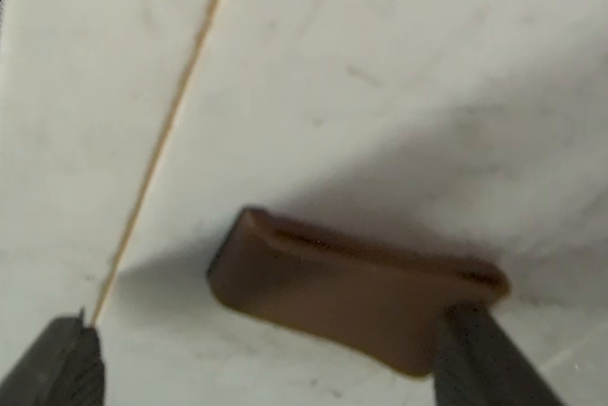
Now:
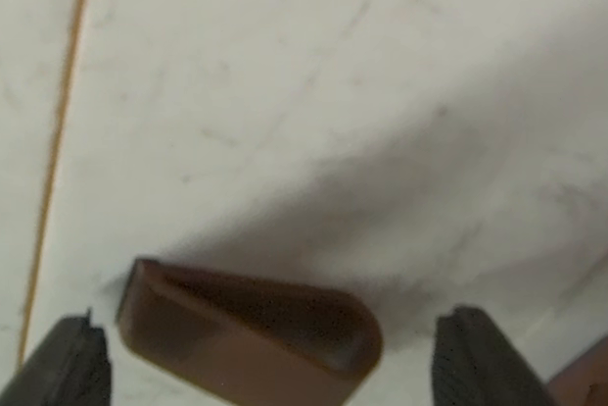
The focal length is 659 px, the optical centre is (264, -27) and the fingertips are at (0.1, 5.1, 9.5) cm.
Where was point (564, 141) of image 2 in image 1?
out of view
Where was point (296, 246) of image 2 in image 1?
[415, 201]
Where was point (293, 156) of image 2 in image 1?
[438, 100]
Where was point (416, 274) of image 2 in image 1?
[537, 235]
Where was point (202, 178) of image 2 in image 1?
[334, 122]
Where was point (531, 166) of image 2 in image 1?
out of view
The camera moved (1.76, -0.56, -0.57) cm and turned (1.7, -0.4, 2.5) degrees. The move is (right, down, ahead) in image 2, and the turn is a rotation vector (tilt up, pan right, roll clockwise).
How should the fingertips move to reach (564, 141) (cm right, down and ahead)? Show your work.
Match in image 1: out of view, so can't triangulate
Depth by eye ≈ 7.7 cm
Right of the camera ≈ 3.5 cm
Down from the camera ≈ 1.8 cm
Offset = (right, down, depth) - fingertips = (3.5, 1.8, 7.7) - (0.1, 5.1, 9.5) = (3.4, -3.3, -1.8) cm
Is that point where the fingertips would close? no
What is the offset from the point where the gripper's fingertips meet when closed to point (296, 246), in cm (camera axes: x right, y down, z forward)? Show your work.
Match in image 1: (415, 201)
Lens distortion: small
Corrected for the turn = (415, 201) rotated by (-1.7, 0.4, -2.5) degrees = (432, 217)
Parallax in x = 432 - 296 = 136 px
Pixels from centre = 432 - 264 = 168 px
Depth = (focal length * move right - pixels from centre * move ahead) / parallax = (659 * 1.76 - 168 * (-0.57)) / 136 = (1159.84 - (-95.76)) / 136 = 1255.6 / 136 = 9.2 cm
Right of the camera ≈ 0.4 cm
Down from the camera ≈ 3.6 cm
Offset = (right, down, depth) - fingertips = (0.4, 3.6, 9.2) - (0.1, 5.1, 9.5) = (0.3, -1.5, -0.3) cm
Is that point where the fingertips would close? maybe
